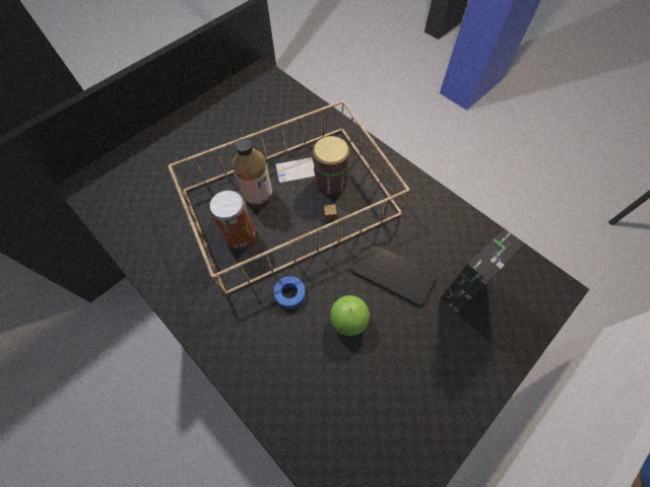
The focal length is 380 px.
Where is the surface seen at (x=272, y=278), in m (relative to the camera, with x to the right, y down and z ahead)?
(-0.104, 0.070, 0.748)

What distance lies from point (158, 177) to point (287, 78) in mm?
433

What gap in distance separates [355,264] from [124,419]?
51.27 inches

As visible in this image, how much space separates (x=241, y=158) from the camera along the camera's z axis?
707 mm

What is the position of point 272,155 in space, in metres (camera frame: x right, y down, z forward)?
(-0.123, -0.207, 0.883)

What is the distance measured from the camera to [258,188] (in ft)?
2.511

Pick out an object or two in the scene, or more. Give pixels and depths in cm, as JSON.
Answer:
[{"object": "bottle", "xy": [252, 175], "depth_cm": 72.4}, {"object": "can", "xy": [233, 218], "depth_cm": 67.5}, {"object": "phone", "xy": [393, 273], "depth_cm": 74.1}, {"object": "box", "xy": [481, 269], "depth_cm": 57.6}]

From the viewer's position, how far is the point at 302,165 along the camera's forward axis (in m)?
0.876

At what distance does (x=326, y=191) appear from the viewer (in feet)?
2.712

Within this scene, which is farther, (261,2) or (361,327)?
(261,2)

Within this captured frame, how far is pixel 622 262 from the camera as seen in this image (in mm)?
1770

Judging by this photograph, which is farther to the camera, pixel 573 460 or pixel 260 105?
pixel 260 105

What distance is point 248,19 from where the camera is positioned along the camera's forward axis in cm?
94.5

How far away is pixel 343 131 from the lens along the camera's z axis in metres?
0.915

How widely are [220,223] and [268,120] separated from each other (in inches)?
14.93

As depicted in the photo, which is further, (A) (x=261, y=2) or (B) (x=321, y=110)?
(A) (x=261, y=2)

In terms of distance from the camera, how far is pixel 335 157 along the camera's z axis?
2.450ft

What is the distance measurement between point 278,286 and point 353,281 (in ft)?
0.485
